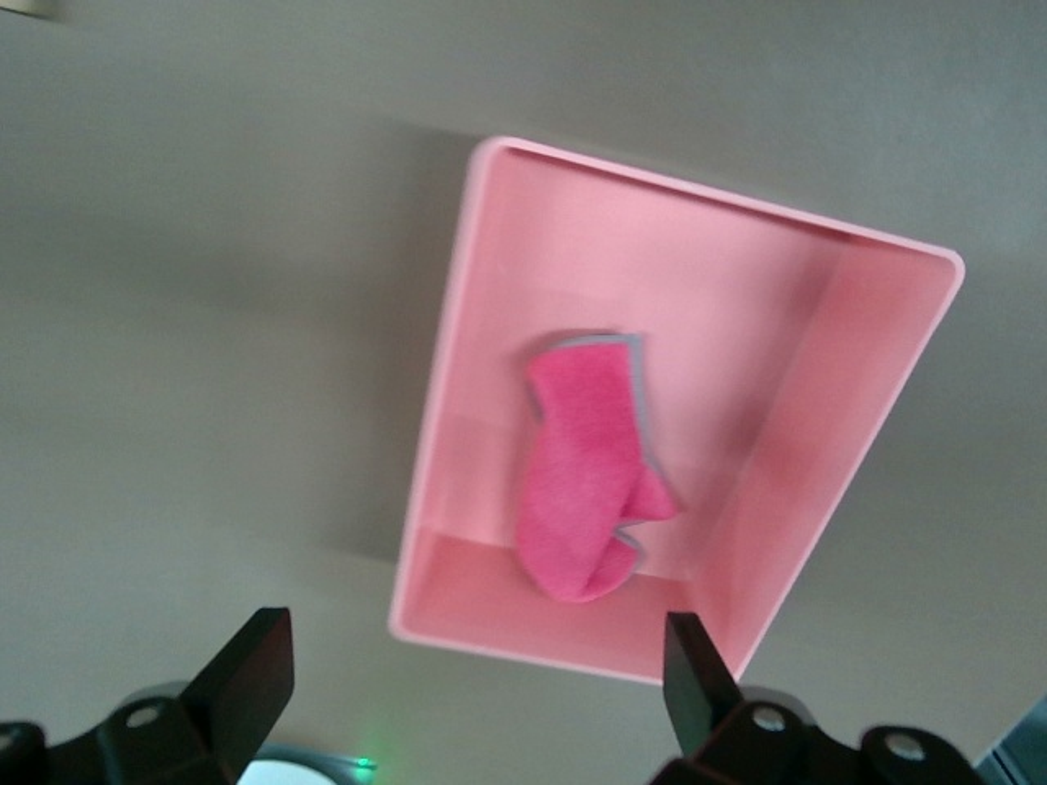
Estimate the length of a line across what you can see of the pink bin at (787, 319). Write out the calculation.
Actual size ≈ 23.9 cm
Edge pixels: (430, 381), (846, 485)
Apparent size = √((846 - 430)² + (485 - 381)²) = 429 px
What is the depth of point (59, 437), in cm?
47.4
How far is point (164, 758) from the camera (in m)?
0.095
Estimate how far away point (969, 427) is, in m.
0.455
